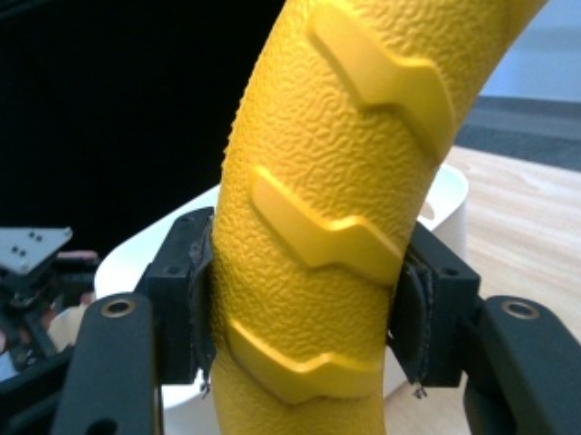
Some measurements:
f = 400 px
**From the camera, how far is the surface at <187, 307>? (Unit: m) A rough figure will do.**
About 0.07 m.

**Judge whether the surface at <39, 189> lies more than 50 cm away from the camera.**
Yes.

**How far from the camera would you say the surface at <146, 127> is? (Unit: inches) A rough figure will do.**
About 51 in.

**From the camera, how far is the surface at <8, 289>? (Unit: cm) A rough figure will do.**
About 32 cm.

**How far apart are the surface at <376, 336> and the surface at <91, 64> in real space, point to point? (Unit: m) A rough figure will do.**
About 1.31 m.

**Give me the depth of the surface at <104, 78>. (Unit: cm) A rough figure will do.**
About 116 cm.

